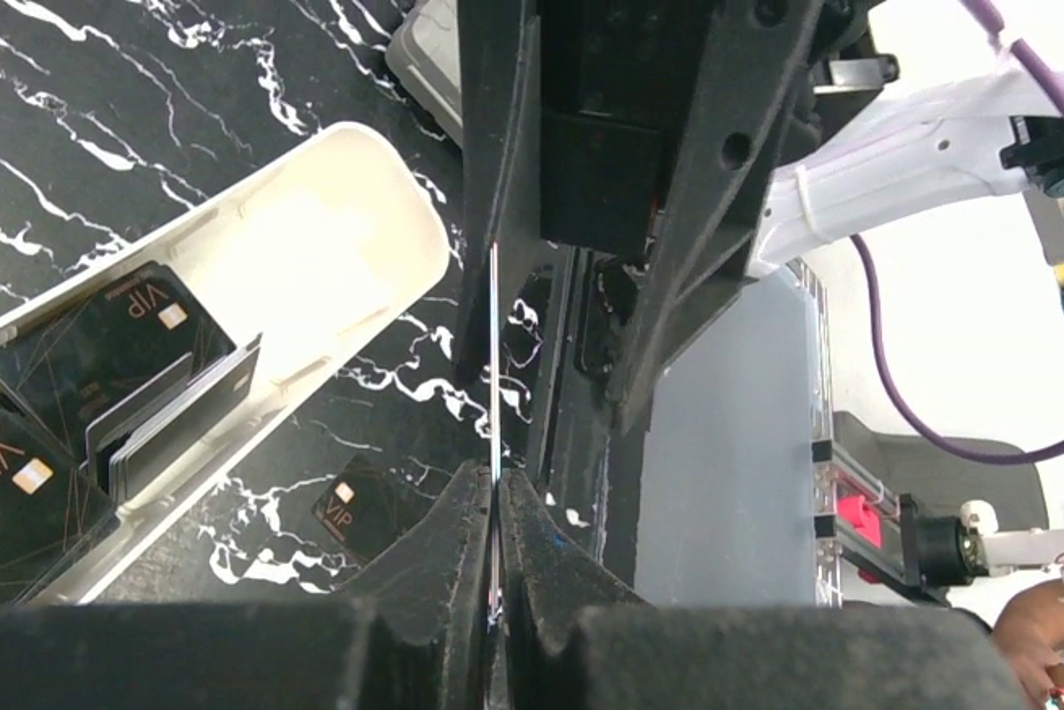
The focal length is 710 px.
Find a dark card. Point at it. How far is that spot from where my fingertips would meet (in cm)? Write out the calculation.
Where the fingertips would meet: at (490, 480), depth: about 14.9 cm
Dark card: at (364, 512), depth: about 43.9 cm
Forward = object depth - fingertip depth = 43.9 - 14.9 = 29.0 cm
Right of the fingertips: about -8.3 cm
Down from the fingertips: about 5.5 cm
Total distance = sqrt(forward^2 + right^2 + down^2) = sqrt(29.0^2 + (-8.3)^2 + 5.5^2) = 30.7 cm
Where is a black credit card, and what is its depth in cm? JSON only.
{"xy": [67, 369], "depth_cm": 29.0}
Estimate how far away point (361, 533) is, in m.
0.435
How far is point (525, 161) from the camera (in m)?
0.209
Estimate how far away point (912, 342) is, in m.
2.321
